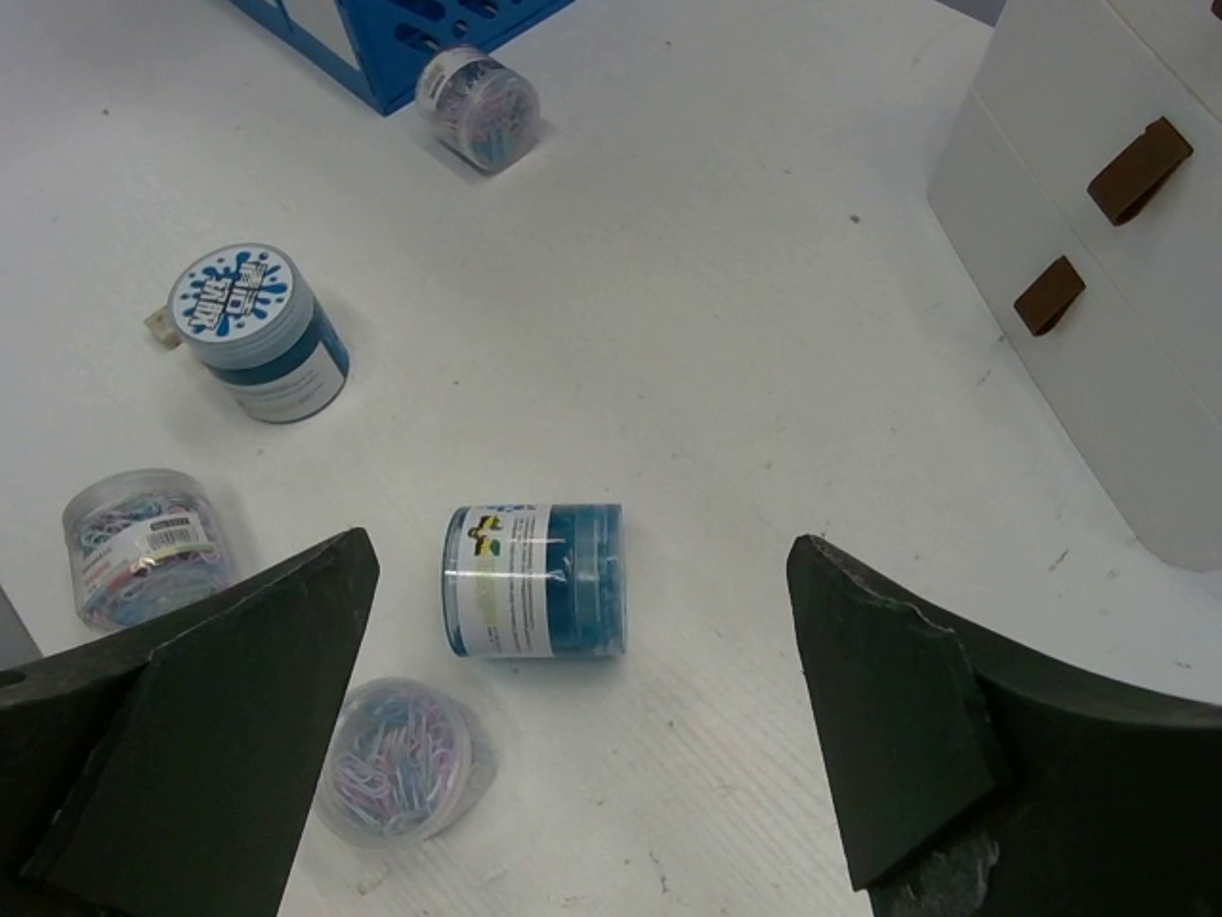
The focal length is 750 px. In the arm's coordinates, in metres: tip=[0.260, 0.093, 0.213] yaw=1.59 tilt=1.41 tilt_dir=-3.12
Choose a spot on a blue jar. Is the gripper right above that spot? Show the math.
Blue jar: pixel (531, 572)
Spot straight below the gripper: (609, 738)
Gap right in the image ≈ -0.029 m
Gap up in the image ≈ 0.051 m
Image right, in the arm's axes = (cos(yaw), sin(yaw)) = (cos(1.59), sin(1.59)) = (-0.019, 1.000)
Image up, in the arm's axes = (-sin(yaw), cos(yaw)) = (-1.000, -0.019)
Move = gap right × image right + gap up × image up = -0.029 × (-0.019, 1.000) + 0.051 × (-1.000, -0.019) = (-0.050, -0.030) m
New position = tip + move = (0.260, 0.093) + (-0.050, -0.030) = (0.210, 0.063) m
Length of the move = √((-0.050)² + (-0.030)²) = 0.058 m
Lined up (within 0.02 m)? 0.058 ≥ 0.02, so no
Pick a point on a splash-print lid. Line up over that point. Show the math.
Splash-print lid: pixel (239, 304)
Spot straight below the gripper: (609, 738)
Gap right in the image ≈ -0.175 m
Gap up in the image ≈ 0.184 m
Image right, in the arm's axes = (cos(yaw), sin(yaw)) = (cos(1.59), sin(1.59)) = (-0.019, 1.000)
Image up, in the arm's axes = (-sin(yaw), cos(yaw)) = (-1.000, -0.019)
Move = gap right × image right + gap up × image up = -0.175 × (-0.019, 1.000) + 0.184 × (-1.000, -0.019) = (-0.181, -0.178) m
New position = tip + move = (0.260, 0.093) + (-0.181, -0.178) = (0.079, -0.085) m
Length of the move = √((-0.181)² + (-0.178)²) = 0.254 m
Lined up to begin with (within 0.02 m)? 0.254 ≥ 0.02, so no
